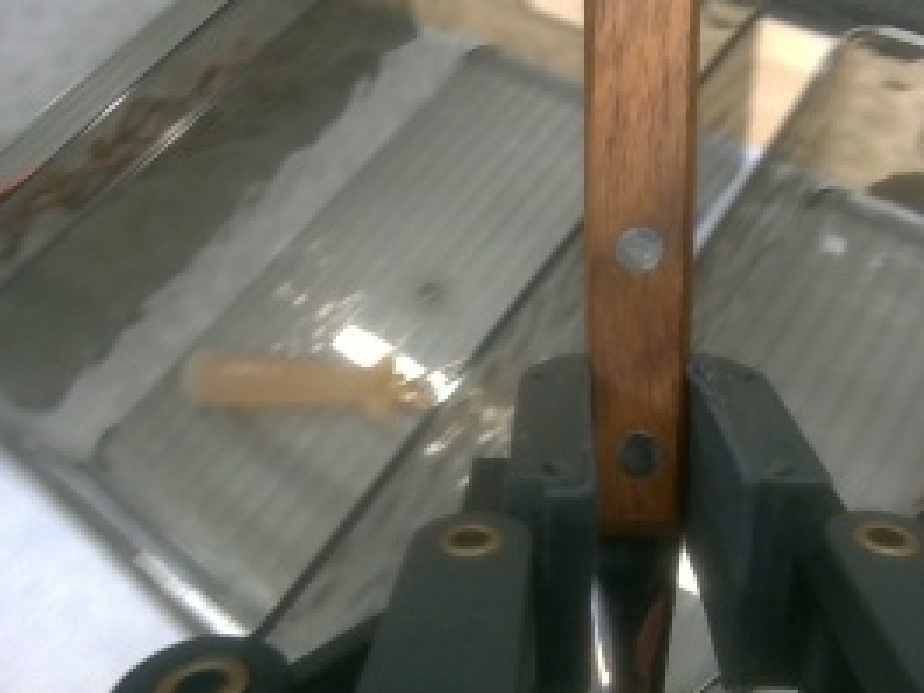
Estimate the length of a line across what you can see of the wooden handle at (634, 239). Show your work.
Physical span ≈ 1.2 cm
Endpoints: (586, 239), (691, 239)
Span in the image = 691 - 586 = 105 px
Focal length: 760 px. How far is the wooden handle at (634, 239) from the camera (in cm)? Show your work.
Depth = focal length · physical span / span in the image = 760 · 1.2 / 105 = 8.7 cm
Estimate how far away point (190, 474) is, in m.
0.287
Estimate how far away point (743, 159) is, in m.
0.318
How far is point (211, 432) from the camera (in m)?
0.294
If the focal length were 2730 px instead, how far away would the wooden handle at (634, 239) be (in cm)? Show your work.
Depth = focal length · physical span / span in the image = 2730 · 1.2 / 105 = 31.2 cm
